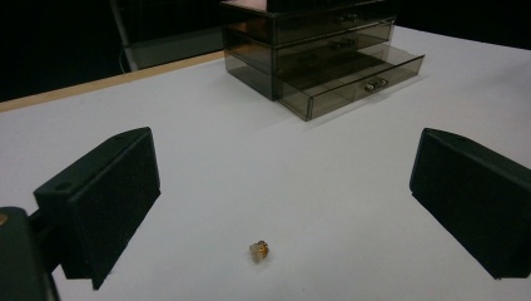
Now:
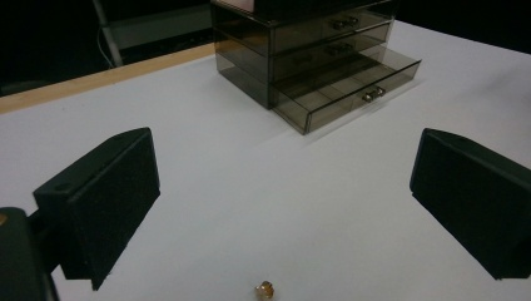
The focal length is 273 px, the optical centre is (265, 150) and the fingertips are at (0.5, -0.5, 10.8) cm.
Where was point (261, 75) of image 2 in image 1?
[265, 67]
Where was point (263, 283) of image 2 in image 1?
[258, 242]
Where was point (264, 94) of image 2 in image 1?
[269, 85]
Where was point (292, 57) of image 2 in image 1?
[295, 49]
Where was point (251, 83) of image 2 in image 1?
[257, 78]
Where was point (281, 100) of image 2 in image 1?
[285, 92]
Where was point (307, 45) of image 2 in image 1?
[309, 38]
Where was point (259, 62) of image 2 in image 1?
[264, 54]
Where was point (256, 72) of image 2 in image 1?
[261, 65]
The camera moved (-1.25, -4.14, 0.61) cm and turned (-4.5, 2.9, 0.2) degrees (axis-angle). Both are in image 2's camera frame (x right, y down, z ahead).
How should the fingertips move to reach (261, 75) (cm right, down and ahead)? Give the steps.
Same point in image 1: (265, 67)
Lens distortion: small
Without the rotation = (265, 67) rotated by (4.5, -2.9, -0.2) degrees = (251, 43)
Disparity in y = 43 - 75 = -32 px
Pixels from centre = 43 - 150 = -107 px
Depth = (focal length * move down - pixels from centre * move ahead) / disparity = (273 * (-4.14) - (-107) * 0.61) / (-32) = (-1130.22 - (-65.27)) / (-32) = -1064.95 / (-32) = 33.3 cm
Right of the camera = (x - centre x) * depth / focal length = (261 - 265) * 33.3 / 273 = -0.5 cm
Down from the camera = (y - centre y) * depth / focal length = (75 - 150) * 33.3 / 273 = -9.1 cm
From the fingertips = (right, down, depth) - fingertips = (-0.5, -9.1, 33.3) - (0.5, -0.5, 10.8) = (-1.0, -8.6, 22.5) cm
Between the fingers? no
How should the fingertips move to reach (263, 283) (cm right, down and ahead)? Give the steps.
Same point in image 1: (258, 242)
Lens distortion: small
Without the rotation = (258, 242) rotated by (4.5, -2.9, -0.2) degrees = (245, 219)
Disparity in y = 219 - 283 = -64 px
Pixels from centre = 219 - 150 = 69 px
Depth = (focal length * move down - pixels from centre * move ahead) / disparity = (273 * (-4.14) - 69 * 0.61) / (-64) = (-1130.22 - 42.09) / (-64) = -1172.31 / (-64) = 18.3 cm
Right of the camera = (x - centre x) * depth / focal length = (263 - 265) * 18.3 / 273 = -0.1 cm
Down from the camera = (y - centre y) * depth / focal length = (283 - 150) * 18.3 / 273 = 8.9 cm
From the fingertips = (right, down, depth) - fingertips = (-0.1, 8.9, 18.3) - (0.5, -0.5, 10.8) = (-0.6, 9.4, 7.5) cm
Between the fingers? no
